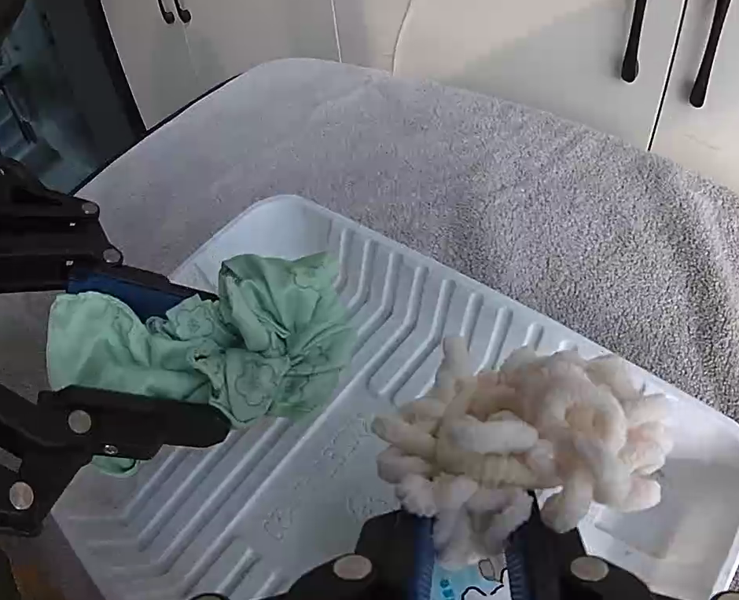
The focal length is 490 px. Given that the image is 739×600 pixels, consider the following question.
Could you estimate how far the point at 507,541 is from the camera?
8.5cm

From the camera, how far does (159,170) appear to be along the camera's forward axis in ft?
1.231

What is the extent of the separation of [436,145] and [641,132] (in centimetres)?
20.2

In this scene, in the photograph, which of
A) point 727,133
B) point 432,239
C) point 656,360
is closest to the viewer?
point 656,360

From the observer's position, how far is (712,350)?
0.618 feet

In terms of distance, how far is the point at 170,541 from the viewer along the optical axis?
17.6 centimetres

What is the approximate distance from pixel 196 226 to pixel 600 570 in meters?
0.306

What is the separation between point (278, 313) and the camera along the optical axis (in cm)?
15.4

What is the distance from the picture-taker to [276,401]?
14.7 cm

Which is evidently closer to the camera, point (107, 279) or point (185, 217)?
point (107, 279)

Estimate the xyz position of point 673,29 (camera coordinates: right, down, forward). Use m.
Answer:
(0.223, -0.227, 0.283)

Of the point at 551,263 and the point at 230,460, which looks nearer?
the point at 230,460

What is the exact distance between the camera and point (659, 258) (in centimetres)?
23.3

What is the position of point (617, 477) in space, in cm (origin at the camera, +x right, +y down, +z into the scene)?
(4.7, 3.4, 8.0)

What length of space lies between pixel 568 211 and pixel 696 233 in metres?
0.081

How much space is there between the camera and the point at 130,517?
0.609 ft

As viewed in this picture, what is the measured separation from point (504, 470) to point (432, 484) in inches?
0.62

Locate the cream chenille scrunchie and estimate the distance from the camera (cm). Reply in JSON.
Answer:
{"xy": [528, 440], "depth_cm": 9.1}
